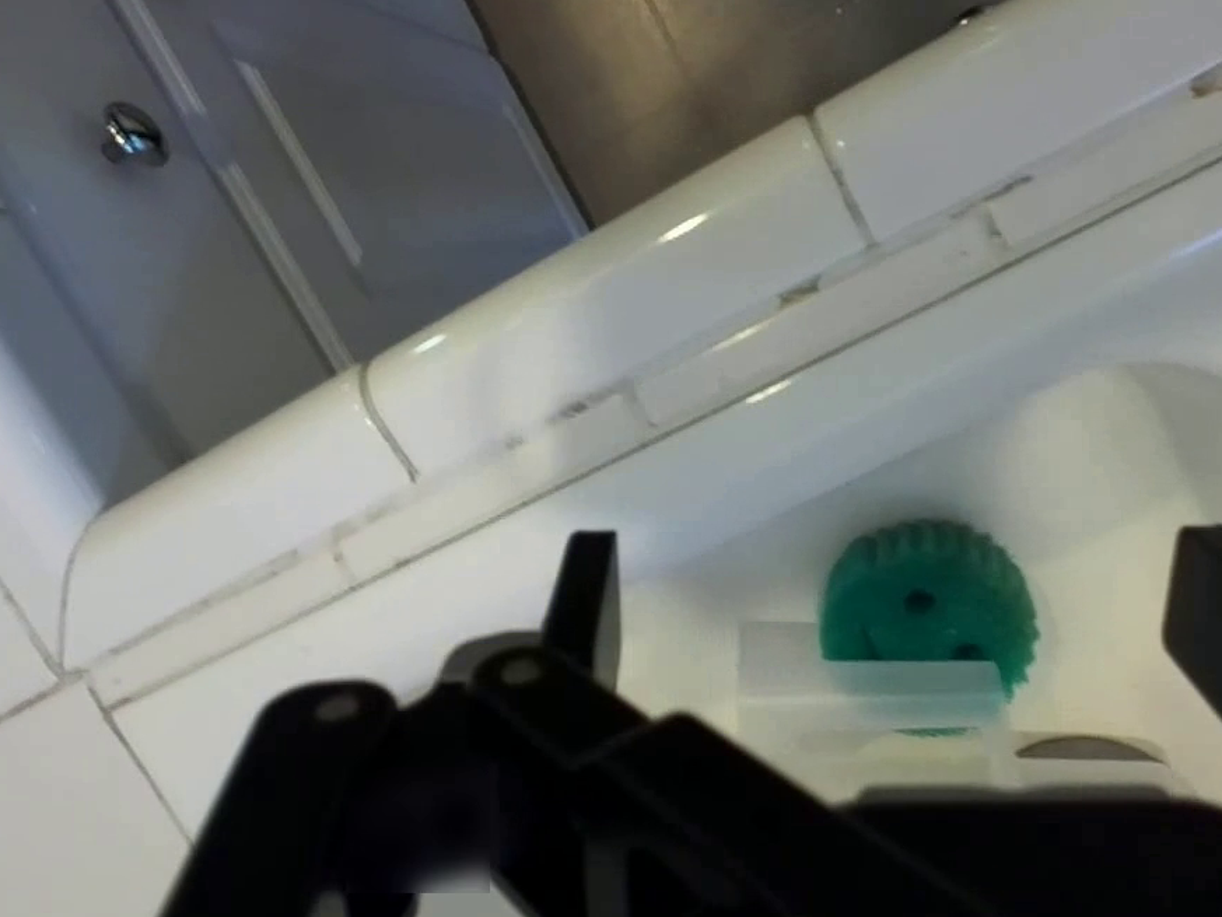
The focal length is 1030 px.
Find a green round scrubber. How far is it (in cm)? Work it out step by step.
Pixel: (928, 597)
Edge pixels: (829, 578), (1035, 620)
Span in the image = sqrt((1035 - 829)**2 + (620 - 578)**2) = 210 px
Actual span ~ 9.3 cm
Depth = focal length * actual span / span in the image = 1030 * 9.3 / 210 = 45.6 cm
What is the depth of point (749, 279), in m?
0.28
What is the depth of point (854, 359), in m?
0.29
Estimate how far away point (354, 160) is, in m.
0.69
